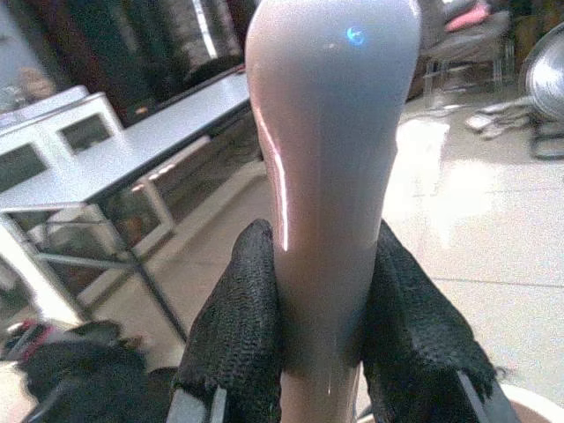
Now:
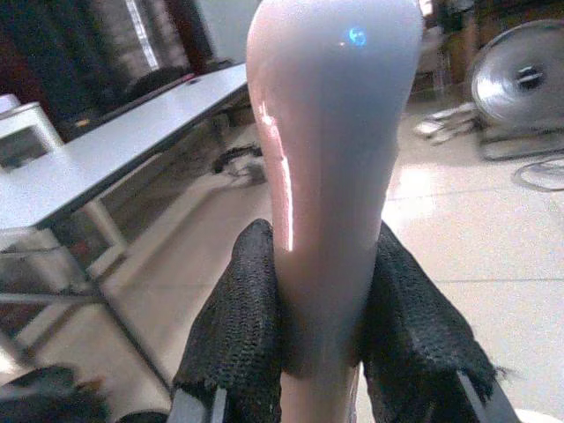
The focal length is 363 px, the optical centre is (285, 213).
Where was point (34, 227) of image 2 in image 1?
[85, 202]
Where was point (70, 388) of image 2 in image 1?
[115, 341]
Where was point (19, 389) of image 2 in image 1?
[76, 336]
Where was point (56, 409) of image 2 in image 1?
[103, 356]
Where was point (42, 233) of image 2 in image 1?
[92, 208]
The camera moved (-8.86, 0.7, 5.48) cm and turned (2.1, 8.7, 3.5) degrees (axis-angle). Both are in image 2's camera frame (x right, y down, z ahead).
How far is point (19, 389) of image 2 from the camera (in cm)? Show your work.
In image 1: (76, 336)
Lens distortion: small
With the camera's turn undone = (76, 336) rotated by (-2.1, -8.7, -3.5) degrees = (1, 381)
Disparity in x = 1 - 19 = -18 px
Pixels from centre = 1 - 285 = -284 px
Depth = (focal length × move right - pixels from centre × move ahead) / disparity = (363 × (-8.86) - (-284) × 5.48) / (-18) = (-3216.18 - (-1556.32)) / (-18) = -1659.86 / (-18) = 92.2 cm
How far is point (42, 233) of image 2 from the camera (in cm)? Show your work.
In image 1: (92, 208)
Lens distortion: small
With the camera's turn undone = (92, 208) rotated by (-2.1, -8.7, -3.5) degrees = (15, 236)
Disparity in x = 15 - 42 = -27 px
Pixels from centre = 15 - 285 = -270 px
Depth = (focal length × move right - pixels from centre × move ahead) / disparity = (363 × (-8.86) - (-270) × 5.48) / (-27) = (-3216.18 - (-1479.6)) / (-27) = -1736.58 / (-27) = 64.3 cm
